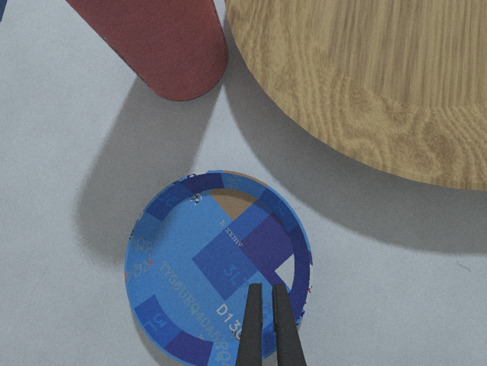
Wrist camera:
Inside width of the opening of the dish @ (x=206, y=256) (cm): 10.9 cm
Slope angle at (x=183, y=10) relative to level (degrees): 90°
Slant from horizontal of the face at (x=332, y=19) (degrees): 0°
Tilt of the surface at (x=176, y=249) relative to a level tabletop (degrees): 0°
